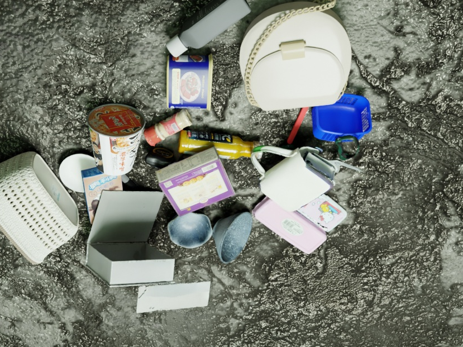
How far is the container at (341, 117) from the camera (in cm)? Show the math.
Edges: (311, 117), (371, 117)
True size ≈ 12.7 cm
Apparent size = 371 - 311 = 60 px
Focal length ≈ 510 px
Distance = focal length * true size / apparent size = 510 * 12.7 / 60 = 108.0 cm
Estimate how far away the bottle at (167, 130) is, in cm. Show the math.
Edges: (145, 139), (190, 114)
True size ≈ 11.3 cm
Apparent size = sqrt((190 - 145)^2 + (139 - 114)^2) = 51 px
Distance = focal length * true size / apparent size = 510 * 11.3 / 51 = 113.0 cm
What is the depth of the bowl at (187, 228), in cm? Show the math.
Edges: (167, 230), (212, 230)
True size ≈ 11.0 cm
Apparent size = 212 - 167 = 45 px
Distance = focal length * true size / apparent size = 510 * 11.0 / 45 = 124.7 cm
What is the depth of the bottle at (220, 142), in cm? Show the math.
Edges: (179, 136), (258, 145)
True size ≈ 17.9 cm
Apparent size = sqrt((258 - 179)^2 + (145 - 136)^2) = 80 px
Distance = focal length * true size / apparent size = 510 * 17.9 / 80 = 114.1 cm
